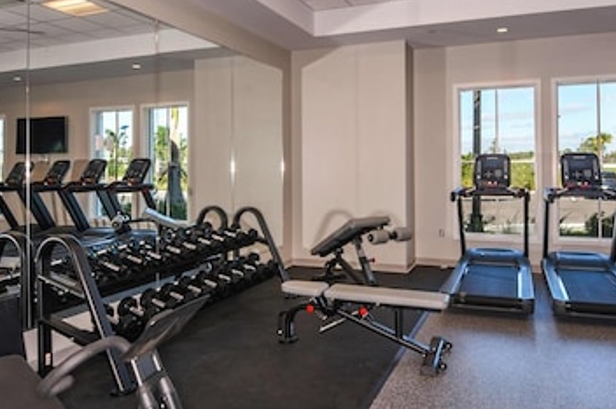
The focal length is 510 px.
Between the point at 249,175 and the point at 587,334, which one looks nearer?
the point at 587,334

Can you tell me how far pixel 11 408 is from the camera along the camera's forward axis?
1.68m

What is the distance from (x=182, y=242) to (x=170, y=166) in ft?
3.44

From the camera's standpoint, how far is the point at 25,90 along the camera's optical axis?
12.1ft

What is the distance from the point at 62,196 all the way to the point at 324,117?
12.5 feet

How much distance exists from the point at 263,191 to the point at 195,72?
1924 mm

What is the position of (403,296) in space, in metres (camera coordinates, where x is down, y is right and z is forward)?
(0.60, 0.64, 3.48)

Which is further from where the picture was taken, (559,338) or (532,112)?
(532,112)

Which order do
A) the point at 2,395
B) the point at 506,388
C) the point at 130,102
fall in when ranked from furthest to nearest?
the point at 130,102 → the point at 506,388 → the point at 2,395

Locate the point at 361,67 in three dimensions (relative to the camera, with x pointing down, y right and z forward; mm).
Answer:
(-1870, 722, 6790)

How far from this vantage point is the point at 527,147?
6654 mm

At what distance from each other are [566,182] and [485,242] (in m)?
1.57

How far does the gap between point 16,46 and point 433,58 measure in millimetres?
5185

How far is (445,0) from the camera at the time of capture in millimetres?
5663

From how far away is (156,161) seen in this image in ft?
17.2

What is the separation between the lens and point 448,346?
3787mm

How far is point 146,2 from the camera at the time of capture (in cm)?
443

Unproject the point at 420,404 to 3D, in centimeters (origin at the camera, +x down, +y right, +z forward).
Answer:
(115, 65, 305)

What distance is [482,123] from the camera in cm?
688

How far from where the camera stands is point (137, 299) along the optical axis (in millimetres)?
4038

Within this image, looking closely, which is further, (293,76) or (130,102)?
(293,76)

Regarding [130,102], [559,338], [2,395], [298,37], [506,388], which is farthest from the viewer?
[298,37]

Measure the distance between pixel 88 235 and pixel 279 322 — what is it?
71.7 inches
